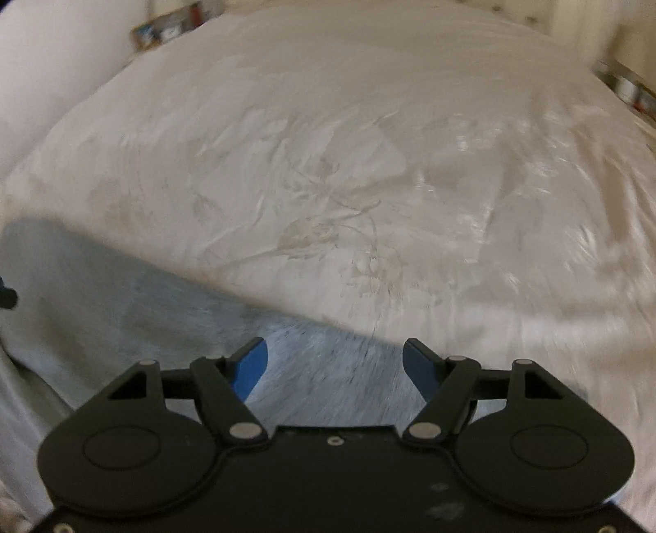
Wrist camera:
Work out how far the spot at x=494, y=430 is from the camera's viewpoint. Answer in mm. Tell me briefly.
The spot at x=494, y=430 has a depth from the camera of 53 millimetres.

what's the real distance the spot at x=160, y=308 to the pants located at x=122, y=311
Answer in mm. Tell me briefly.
From the spot at x=160, y=308 to the pants located at x=122, y=311 it is 47 millimetres.

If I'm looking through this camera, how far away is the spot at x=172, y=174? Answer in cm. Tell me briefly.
In camera coordinates, the spot at x=172, y=174 has a depth of 34.3 centimetres.

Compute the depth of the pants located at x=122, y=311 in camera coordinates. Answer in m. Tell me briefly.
The pants located at x=122, y=311 is at a depth of 0.237 metres.

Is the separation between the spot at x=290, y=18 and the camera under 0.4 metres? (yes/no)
No

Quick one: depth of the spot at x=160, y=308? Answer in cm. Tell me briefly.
The z-distance from the camera to the spot at x=160, y=308 is 23.7 centimetres.

